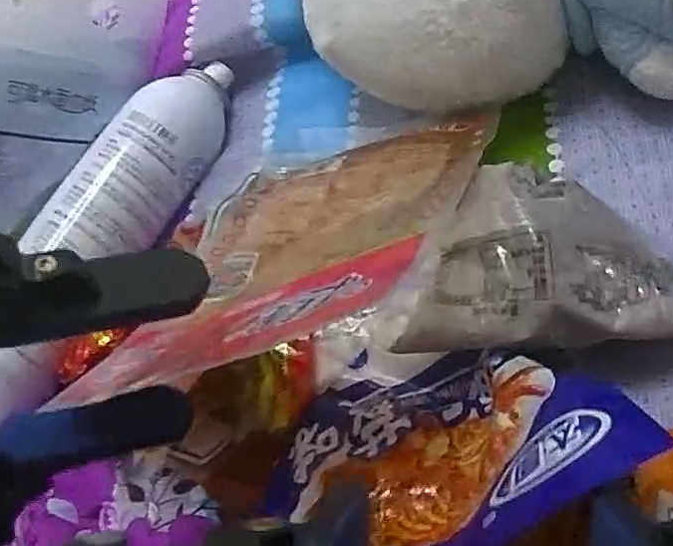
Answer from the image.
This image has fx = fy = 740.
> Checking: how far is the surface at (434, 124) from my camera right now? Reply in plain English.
Seen from the camera, the surface at (434, 124) lies at a depth of 30.3 centimeters.
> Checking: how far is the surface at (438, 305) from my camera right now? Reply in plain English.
Seen from the camera, the surface at (438, 305) lies at a depth of 21.5 centimeters.
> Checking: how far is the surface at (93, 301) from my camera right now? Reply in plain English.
Seen from the camera, the surface at (93, 301) lies at a depth of 16.4 centimeters.
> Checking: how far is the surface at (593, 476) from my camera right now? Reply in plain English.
Seen from the camera, the surface at (593, 476) lies at a depth of 14.2 centimeters.
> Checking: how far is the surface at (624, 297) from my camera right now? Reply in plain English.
Seen from the camera, the surface at (624, 297) lies at a depth of 19.2 centimeters.
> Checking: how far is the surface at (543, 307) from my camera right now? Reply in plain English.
Seen from the camera, the surface at (543, 307) lies at a depth of 19.4 centimeters.
